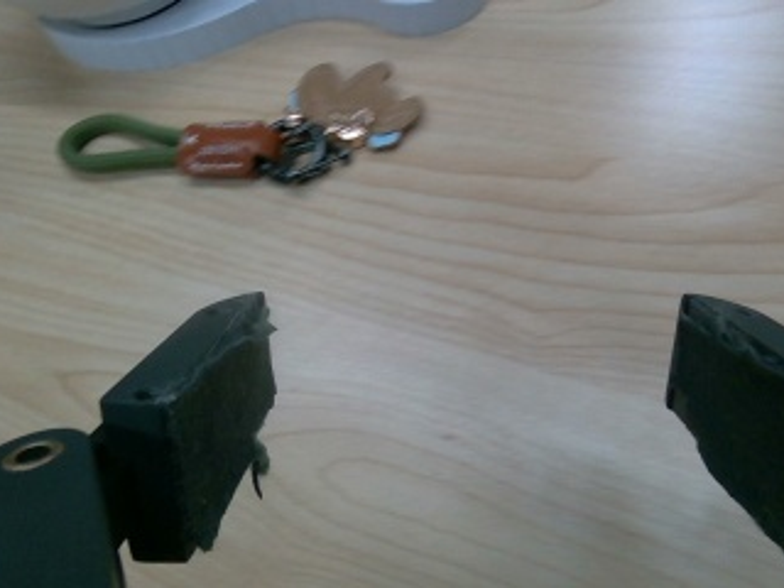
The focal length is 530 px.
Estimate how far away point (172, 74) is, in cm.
25.2
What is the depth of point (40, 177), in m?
0.226
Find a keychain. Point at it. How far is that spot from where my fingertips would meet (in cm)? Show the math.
Where the fingertips would meet: pixel (469, 324), depth ~ 11.2 cm
Keychain: pixel (241, 140), depth ~ 20.2 cm
Ahead = object depth - fingertip depth = 20.2 - 11.2 = 9.0 cm
Right of the fingertips ~ -8.0 cm
Down from the fingertips ~ -6.5 cm
Distance = sqrt(ahead**2 + right**2 + down**2) = sqrt(9.0**2 + (-8.0)**2 + (-6.5)**2) = 13.7 cm
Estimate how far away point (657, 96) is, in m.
0.201
